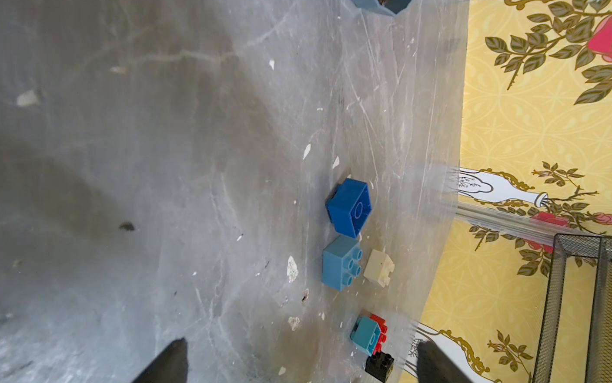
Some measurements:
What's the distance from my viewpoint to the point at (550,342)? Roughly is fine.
approx. 71 centimeters
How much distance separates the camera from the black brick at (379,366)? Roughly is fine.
approx. 42 centimeters
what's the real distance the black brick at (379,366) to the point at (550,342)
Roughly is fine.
approx. 57 centimeters
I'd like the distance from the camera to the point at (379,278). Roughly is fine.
approx. 33 centimeters
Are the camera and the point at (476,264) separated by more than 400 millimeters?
yes
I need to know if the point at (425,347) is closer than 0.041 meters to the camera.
no
